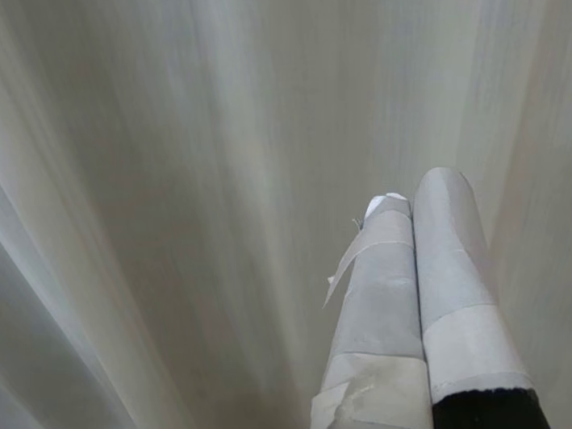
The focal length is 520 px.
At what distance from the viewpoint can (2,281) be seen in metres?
0.407

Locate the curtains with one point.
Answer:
[132,189]

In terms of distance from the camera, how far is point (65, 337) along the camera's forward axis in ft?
1.446

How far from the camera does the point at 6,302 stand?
16.31 inches

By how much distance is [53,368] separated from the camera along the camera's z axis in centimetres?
46.0

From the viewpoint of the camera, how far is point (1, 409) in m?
0.482
